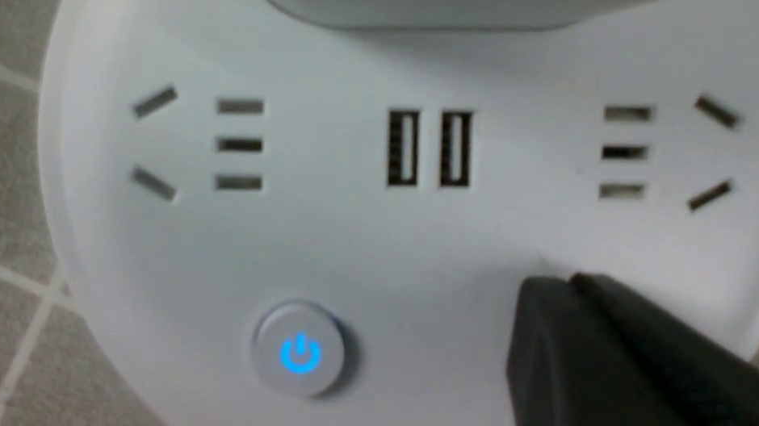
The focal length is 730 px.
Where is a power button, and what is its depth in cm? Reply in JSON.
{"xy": [296, 346], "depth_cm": 12.1}
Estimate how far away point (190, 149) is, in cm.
12.1
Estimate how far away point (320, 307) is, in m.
0.123
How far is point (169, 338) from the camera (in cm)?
12.5
